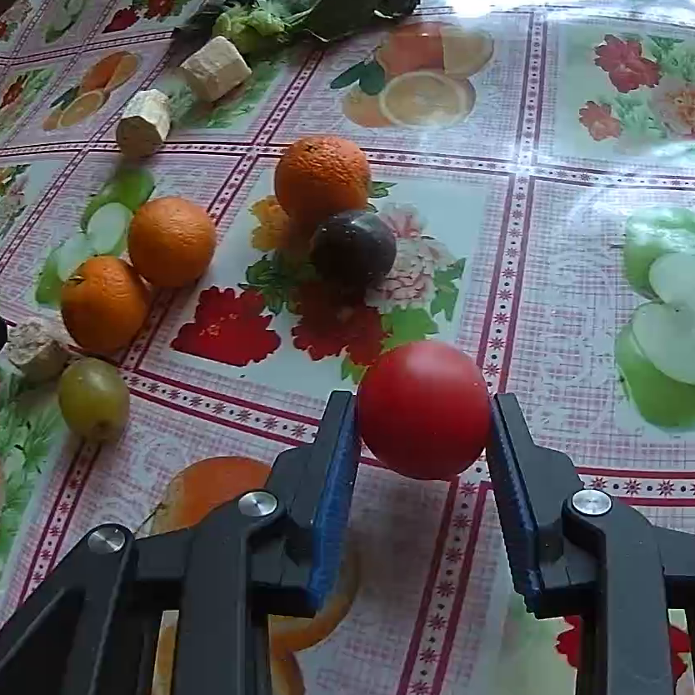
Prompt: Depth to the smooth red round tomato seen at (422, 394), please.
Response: 10.6 cm.

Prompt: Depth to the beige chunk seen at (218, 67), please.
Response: 24.8 cm.

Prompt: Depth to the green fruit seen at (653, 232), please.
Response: 17.3 cm.

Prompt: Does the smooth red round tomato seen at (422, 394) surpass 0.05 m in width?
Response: Nope.

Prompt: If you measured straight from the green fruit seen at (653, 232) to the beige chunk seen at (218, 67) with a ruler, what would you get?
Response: 23.0 cm.

